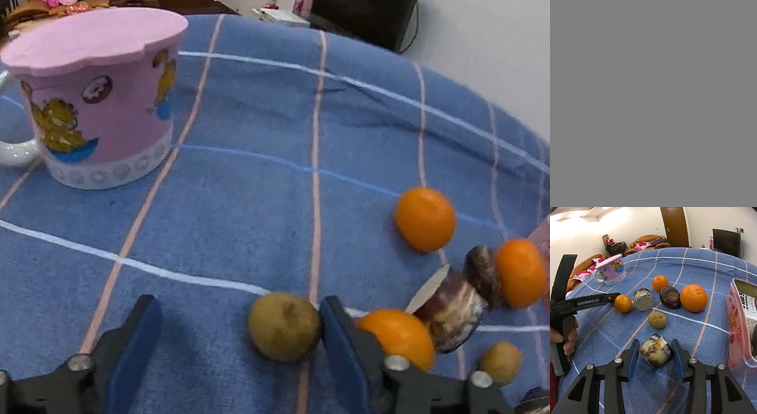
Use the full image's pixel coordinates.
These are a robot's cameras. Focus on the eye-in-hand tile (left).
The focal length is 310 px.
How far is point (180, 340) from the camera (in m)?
0.113
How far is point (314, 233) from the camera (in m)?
0.158
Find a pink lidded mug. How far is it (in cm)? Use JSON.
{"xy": [96, 111], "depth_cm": 12.3}
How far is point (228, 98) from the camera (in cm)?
22.0
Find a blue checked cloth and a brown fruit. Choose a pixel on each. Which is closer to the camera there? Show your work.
Blue checked cloth: at (197, 232), depth ≈ 15.0 cm
Brown fruit: at (284, 326), depth ≈ 10.4 cm
Compare the depths: 10.4 < 15.0
Closer to the camera: brown fruit
